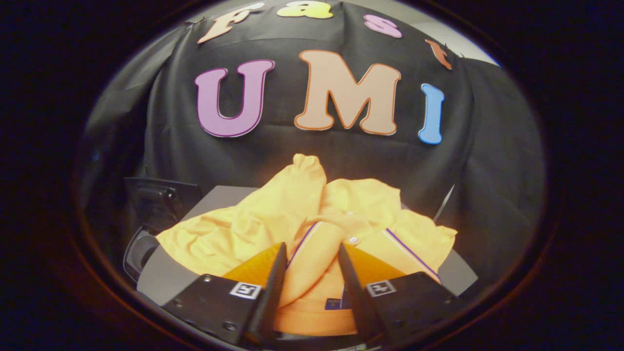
Prompt: Identify whichever of the spot at pixel (391, 78) and the spot at pixel (434, 185) lies farther from the camera.
Response: the spot at pixel (434, 185)

Prompt: I'm trying to tell which is farther from the camera, the spot at pixel (389, 182) or the spot at pixel (348, 121).
Response: the spot at pixel (389, 182)

Prompt: In this image, is the spot at pixel (199, 170) over 32 centimeters away from the camera? Answer yes or no.
Response: yes

Prompt: distance from camera to the spot at pixel (377, 152)? Roughly is fine.
Response: ~51 centimeters

Prompt: Depth estimate for the spot at pixel (196, 114), please. Roughly is fine.
Response: ~41 centimeters

Prompt: How far is it from the spot at pixel (389, 182) over to the spot at pixel (348, 121)? Roughly is fine.
Response: ~31 centimeters

Prompt: What's the as-the-crow-flies distance from the spot at pixel (434, 185) to the spot at pixel (199, 170)? Roughly is fine.
Response: ~101 centimeters

